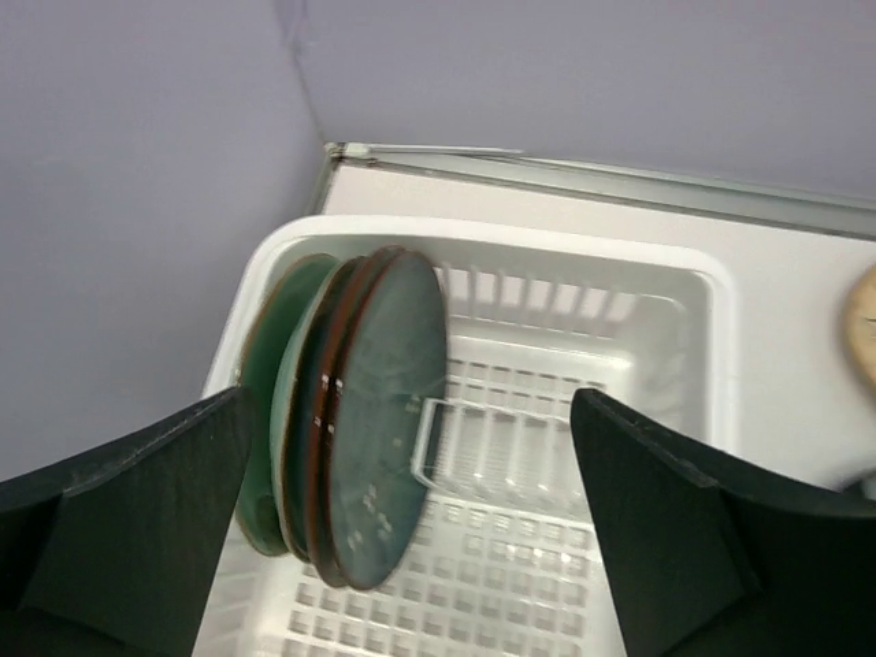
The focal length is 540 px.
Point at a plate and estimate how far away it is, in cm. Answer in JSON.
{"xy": [288, 301], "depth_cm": 30.2}
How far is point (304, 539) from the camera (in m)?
0.281
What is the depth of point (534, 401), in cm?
45.2
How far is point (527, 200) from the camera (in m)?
0.535
